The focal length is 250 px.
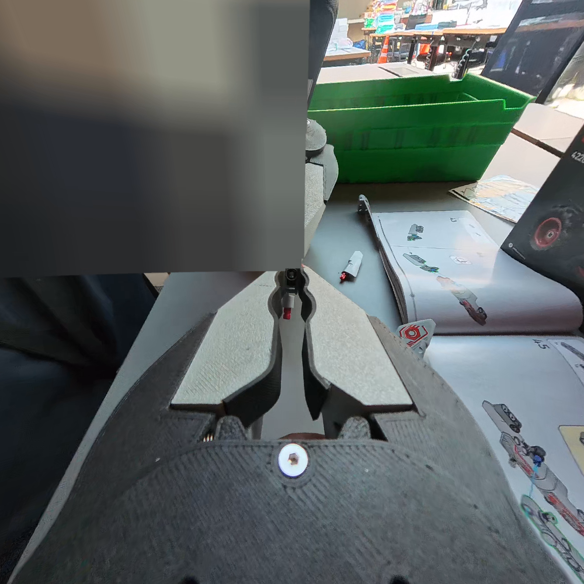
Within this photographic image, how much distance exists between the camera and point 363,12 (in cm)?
448.0

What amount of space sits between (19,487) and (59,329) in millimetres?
111

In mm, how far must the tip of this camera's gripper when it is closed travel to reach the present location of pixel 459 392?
139

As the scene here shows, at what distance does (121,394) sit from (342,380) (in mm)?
191

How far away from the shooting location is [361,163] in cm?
36.9

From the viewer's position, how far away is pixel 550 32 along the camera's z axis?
0.998 metres

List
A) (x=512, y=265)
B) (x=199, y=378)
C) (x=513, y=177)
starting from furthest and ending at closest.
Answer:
(x=513, y=177), (x=512, y=265), (x=199, y=378)

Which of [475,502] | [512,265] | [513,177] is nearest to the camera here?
[475,502]

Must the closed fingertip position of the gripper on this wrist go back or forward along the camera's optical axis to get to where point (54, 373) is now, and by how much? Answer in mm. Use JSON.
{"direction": "forward", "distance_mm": 39}

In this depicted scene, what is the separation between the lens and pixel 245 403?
67 millimetres

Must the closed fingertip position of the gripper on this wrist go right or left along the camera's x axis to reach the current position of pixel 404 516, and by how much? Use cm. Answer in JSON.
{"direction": "right", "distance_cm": 2.0}

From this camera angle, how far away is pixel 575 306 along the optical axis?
0.184 meters

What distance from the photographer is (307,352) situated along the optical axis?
8.1cm

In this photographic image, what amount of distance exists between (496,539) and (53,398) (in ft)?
0.877

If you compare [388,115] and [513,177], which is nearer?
[388,115]

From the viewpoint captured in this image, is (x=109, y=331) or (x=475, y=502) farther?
(x=109, y=331)

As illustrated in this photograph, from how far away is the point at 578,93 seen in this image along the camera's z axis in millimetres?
2828

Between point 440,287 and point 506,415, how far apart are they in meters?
0.096

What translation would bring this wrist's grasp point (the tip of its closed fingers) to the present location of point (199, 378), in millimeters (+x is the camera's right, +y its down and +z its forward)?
(-26, 39, -82)

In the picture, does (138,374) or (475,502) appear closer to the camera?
(475,502)

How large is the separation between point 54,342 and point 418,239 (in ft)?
1.167

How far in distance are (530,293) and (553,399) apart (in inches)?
3.15

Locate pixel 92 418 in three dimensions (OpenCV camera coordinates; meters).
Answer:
(-0.179, 0.113, 0.220)

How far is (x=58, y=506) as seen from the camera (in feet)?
0.465

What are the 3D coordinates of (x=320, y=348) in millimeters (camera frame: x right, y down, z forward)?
(9, 19, 81)

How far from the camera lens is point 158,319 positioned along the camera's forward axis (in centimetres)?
23.3

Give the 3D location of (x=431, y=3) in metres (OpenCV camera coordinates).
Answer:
(2.239, -4.628, 3.934)
